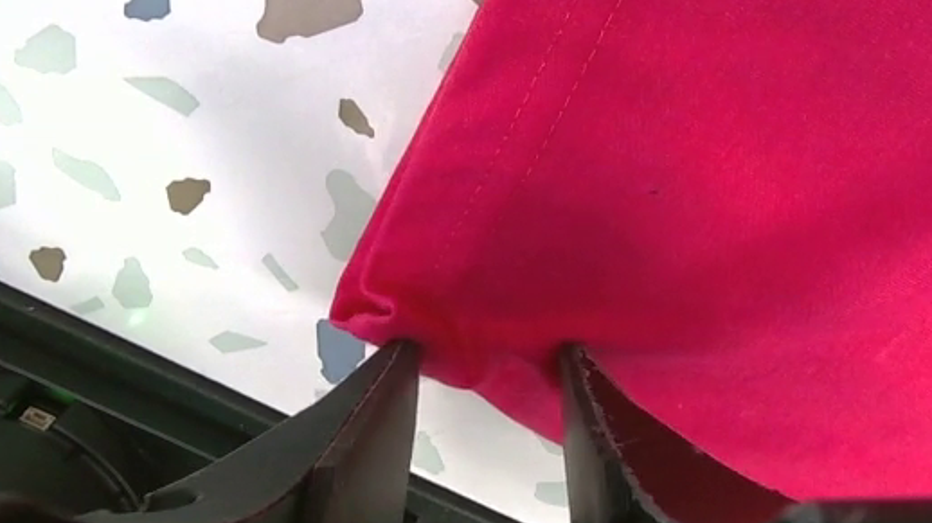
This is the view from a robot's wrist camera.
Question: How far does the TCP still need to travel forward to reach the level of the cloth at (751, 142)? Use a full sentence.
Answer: The forward distance from the fingertips along the approach axis to the cloth is 15 mm.

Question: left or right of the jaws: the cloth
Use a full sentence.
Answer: Compared with the jaws, the cloth is off to the right.

